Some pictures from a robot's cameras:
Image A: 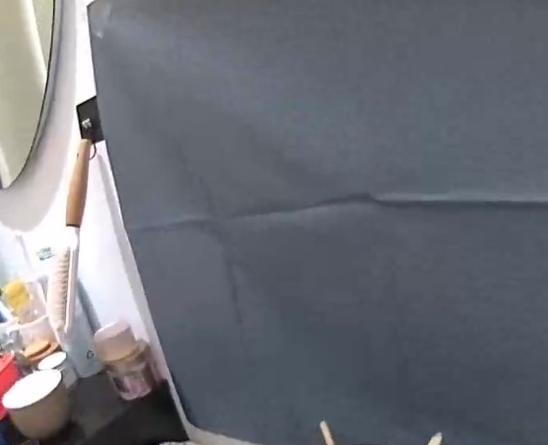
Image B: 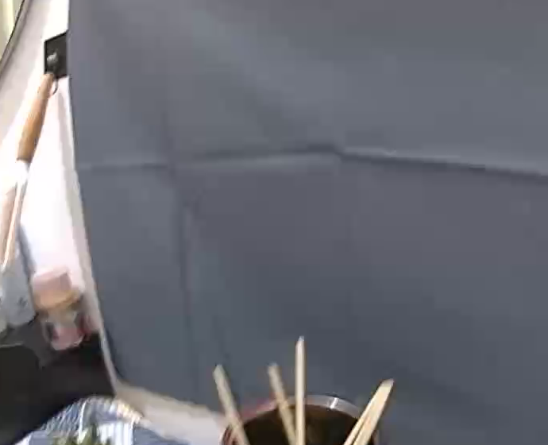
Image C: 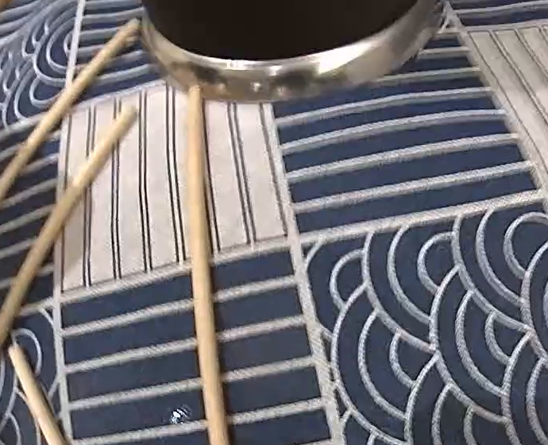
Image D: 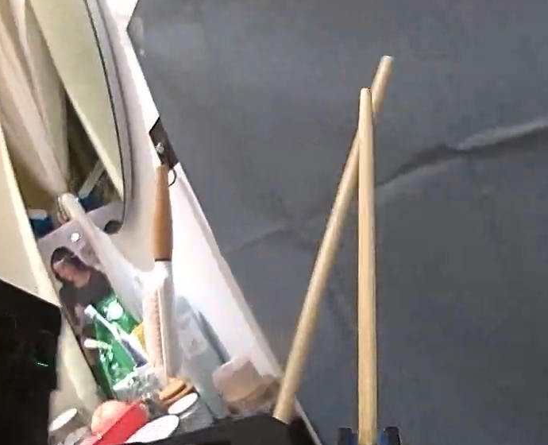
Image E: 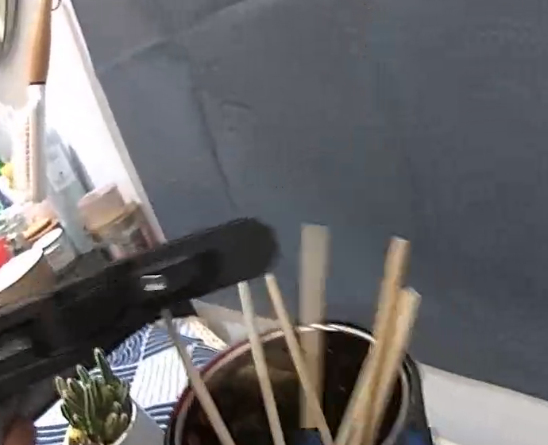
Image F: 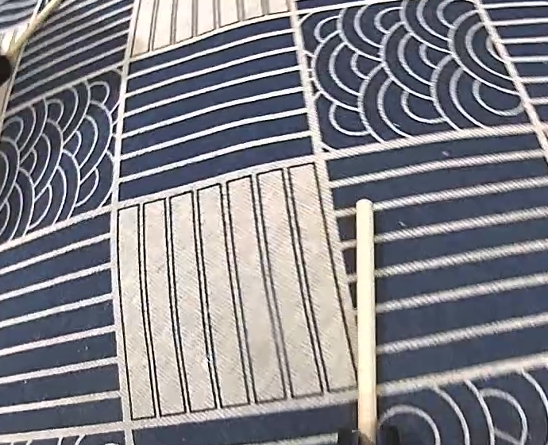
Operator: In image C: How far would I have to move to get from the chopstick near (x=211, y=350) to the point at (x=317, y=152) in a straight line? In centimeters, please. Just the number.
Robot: 6.4
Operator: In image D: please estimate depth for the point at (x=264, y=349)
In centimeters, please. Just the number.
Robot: 58.8
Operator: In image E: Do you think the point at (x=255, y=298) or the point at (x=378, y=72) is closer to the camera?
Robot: point at (x=378, y=72)
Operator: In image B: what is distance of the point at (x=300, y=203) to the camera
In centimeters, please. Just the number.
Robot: 43.1
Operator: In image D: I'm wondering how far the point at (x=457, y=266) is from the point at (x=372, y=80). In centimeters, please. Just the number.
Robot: 12.1
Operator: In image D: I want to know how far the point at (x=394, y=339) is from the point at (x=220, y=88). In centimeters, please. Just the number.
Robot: 26.1
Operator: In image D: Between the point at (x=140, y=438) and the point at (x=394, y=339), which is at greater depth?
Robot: point at (x=140, y=438)
